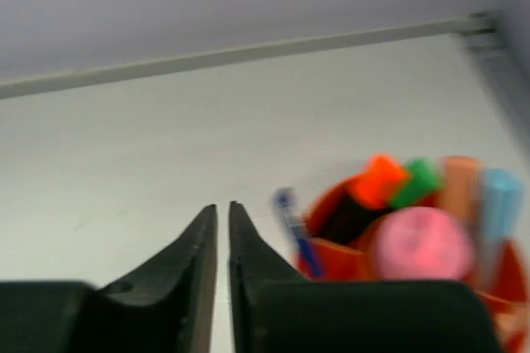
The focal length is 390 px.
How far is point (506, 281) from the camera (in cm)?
24.9
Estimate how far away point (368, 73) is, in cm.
46.5
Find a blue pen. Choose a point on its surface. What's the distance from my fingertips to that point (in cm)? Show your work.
Where the fingertips would meet: at (223, 213), depth ~ 14.9 cm
Blue pen: at (503, 189), depth ~ 24.3 cm
Forward = object depth - fingertip depth = 24.3 - 14.9 = 9.4 cm
Right of the fingertips ~ 17.2 cm
Down from the fingertips ~ -0.2 cm
Distance = sqrt(forward**2 + right**2 + down**2) = sqrt(9.4**2 + 17.2**2 + (-0.2)**2) = 19.6 cm
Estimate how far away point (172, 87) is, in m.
0.479
